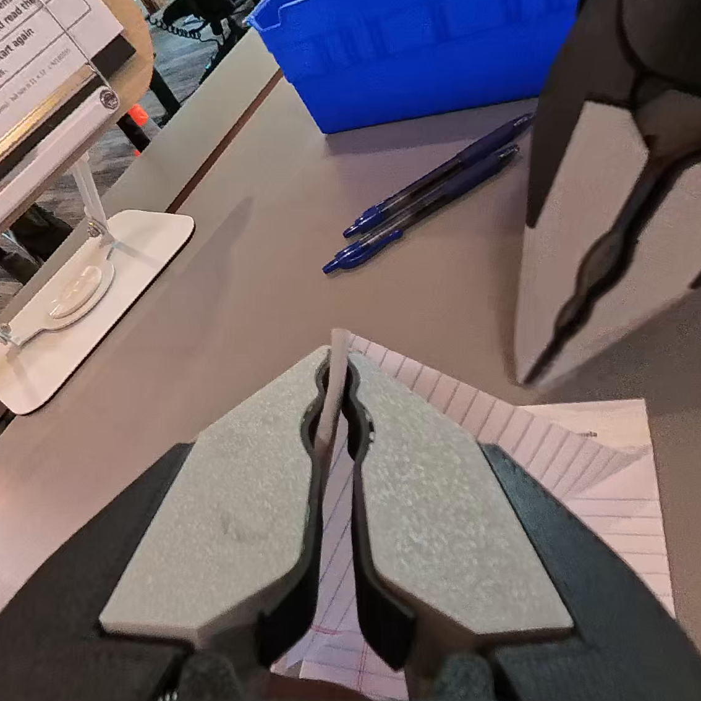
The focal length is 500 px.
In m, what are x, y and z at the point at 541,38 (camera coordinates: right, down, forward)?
(0.116, -0.187, 0.329)

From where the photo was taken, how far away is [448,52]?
35.6 cm

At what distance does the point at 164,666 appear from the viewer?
0.056 meters

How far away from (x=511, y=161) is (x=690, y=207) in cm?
17.9

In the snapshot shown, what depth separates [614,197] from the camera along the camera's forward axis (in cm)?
17.3

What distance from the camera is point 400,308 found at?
0.291m

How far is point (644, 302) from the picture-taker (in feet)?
0.588

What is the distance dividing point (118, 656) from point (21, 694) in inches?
0.41

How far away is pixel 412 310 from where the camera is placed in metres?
0.286

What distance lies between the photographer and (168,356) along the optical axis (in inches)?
14.06

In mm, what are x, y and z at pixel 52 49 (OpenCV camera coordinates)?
(-197, -194, 346)

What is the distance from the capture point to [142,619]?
0.061 meters

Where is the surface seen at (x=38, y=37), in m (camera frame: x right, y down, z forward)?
(-0.203, -0.199, 0.340)

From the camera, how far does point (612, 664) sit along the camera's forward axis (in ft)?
0.189
